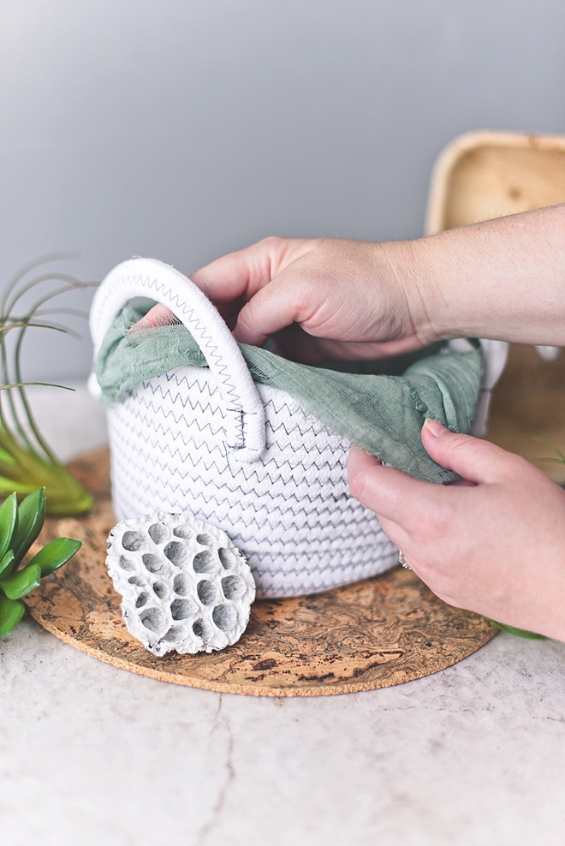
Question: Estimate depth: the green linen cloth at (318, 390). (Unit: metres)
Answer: The depth is 0.631 m.

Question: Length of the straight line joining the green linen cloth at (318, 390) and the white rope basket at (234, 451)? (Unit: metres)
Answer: Best guess: 0.060 m.

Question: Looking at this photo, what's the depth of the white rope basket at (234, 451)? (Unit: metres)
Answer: Roughly 0.646 m from the viewpoint.

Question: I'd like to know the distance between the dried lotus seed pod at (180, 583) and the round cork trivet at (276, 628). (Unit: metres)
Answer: I'd say 0.074 m.

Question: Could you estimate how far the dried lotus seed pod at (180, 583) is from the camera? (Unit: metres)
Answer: 0.652 m or so.

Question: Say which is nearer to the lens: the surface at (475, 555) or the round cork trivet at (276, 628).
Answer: The surface at (475, 555) sits closer.

